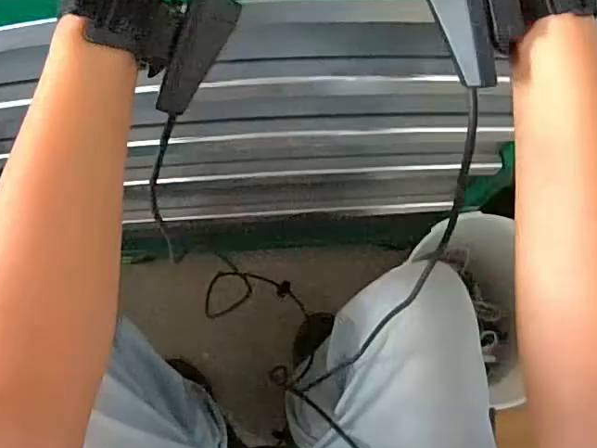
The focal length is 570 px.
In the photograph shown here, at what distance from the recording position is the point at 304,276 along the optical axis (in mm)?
1033

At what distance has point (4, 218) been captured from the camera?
23.9cm

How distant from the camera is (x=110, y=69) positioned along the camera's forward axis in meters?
0.257

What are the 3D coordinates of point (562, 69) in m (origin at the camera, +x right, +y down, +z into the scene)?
(0.137, -0.080, 0.265)

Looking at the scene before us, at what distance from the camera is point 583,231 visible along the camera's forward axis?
0.263m

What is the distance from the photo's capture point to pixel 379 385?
0.550 metres

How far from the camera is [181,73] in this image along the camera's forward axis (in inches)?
11.66

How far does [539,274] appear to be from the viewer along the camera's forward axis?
28.3 cm

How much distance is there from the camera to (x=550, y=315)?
275 mm

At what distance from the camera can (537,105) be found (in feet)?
0.916
